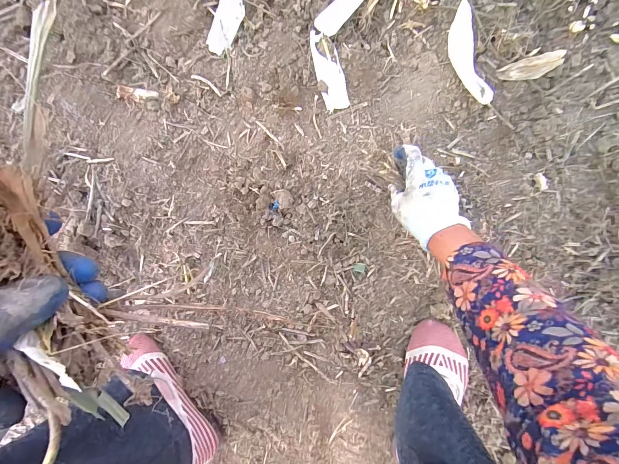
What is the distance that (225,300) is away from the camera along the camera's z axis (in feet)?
1.71

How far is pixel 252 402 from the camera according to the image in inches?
20.80

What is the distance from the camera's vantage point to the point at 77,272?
190 mm

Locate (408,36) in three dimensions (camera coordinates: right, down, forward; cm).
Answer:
(15.2, -29.9, 47.3)

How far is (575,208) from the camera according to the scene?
443 mm

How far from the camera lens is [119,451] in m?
0.40

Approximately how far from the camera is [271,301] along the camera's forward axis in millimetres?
514

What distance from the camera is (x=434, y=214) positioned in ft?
1.21

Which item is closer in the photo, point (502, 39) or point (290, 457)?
point (502, 39)

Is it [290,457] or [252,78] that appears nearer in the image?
[252,78]

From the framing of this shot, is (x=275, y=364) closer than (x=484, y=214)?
No

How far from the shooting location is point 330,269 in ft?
1.65

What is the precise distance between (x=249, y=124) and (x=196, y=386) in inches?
17.63

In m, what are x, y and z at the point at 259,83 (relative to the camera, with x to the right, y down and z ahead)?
(-0.076, -0.227, 0.472)

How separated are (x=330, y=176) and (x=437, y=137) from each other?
17.3 centimetres

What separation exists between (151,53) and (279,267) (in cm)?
39.5

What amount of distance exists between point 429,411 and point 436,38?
50.7cm

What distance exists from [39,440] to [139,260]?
0.845 feet

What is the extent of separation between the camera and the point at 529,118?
456 millimetres

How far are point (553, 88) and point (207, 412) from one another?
0.75 m

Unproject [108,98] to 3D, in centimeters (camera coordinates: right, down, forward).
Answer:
(-32.1, -21.3, 49.4)
